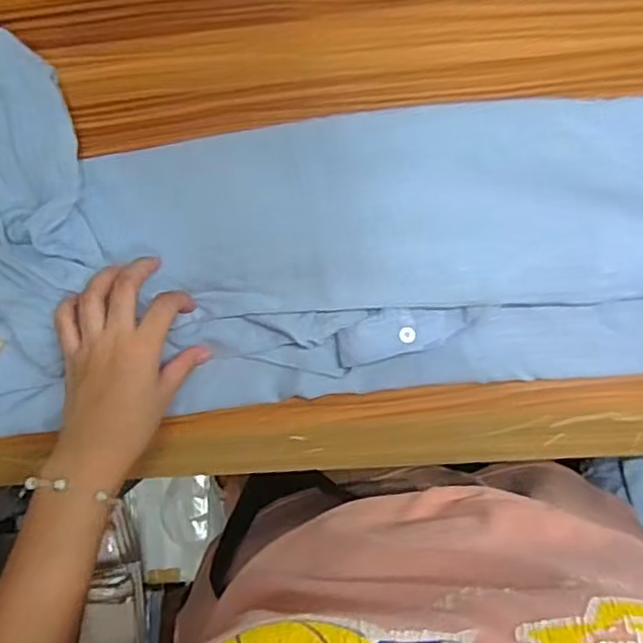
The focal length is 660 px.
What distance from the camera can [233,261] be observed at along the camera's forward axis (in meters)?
0.47

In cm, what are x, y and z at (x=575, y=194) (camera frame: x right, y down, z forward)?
(17.9, -9.1, 47.3)

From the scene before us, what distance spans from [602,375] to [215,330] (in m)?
0.29

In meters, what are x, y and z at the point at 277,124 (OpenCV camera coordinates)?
(-0.035, -0.151, 0.497)

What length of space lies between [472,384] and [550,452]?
81 millimetres

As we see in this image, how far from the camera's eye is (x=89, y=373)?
429 mm

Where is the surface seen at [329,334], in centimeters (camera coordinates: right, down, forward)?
(0.4, 0.9, 47.5)

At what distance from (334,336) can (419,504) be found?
0.13 metres

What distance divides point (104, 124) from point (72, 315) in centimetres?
15.1

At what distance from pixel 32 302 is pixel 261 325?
167mm

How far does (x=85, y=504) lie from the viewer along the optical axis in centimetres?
39.8

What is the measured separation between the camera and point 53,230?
0.47 m

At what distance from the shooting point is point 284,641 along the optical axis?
0.23m

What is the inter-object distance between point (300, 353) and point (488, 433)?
0.506 ft

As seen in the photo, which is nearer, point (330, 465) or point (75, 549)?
point (75, 549)

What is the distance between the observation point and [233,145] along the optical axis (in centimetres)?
49.4

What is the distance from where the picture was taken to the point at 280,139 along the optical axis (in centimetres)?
49.0

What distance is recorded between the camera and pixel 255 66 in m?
0.50

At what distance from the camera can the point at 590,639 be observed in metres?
0.22
